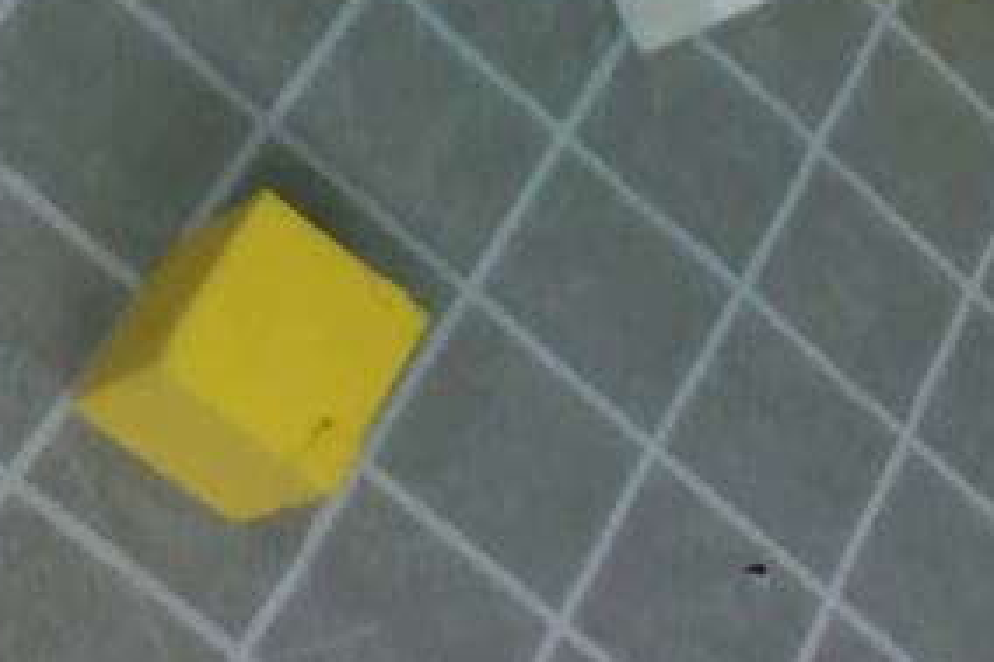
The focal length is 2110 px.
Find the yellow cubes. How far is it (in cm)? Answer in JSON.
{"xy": [253, 355], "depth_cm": 32.4}
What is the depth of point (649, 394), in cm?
40.5
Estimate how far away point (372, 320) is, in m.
0.337
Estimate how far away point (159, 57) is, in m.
0.369
